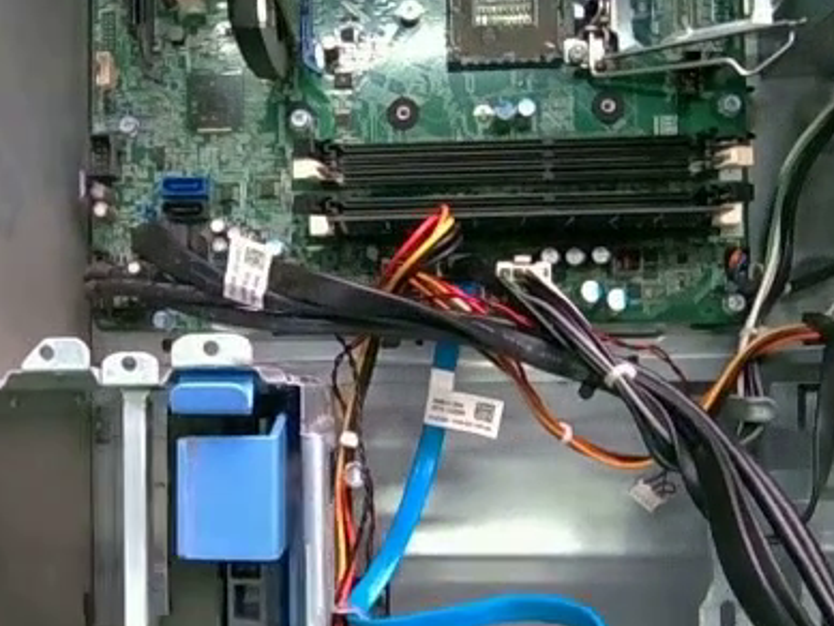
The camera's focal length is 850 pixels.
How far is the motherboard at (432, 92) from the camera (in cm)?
31.6
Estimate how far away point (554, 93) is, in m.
0.313
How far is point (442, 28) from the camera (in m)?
0.316
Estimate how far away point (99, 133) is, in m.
0.322
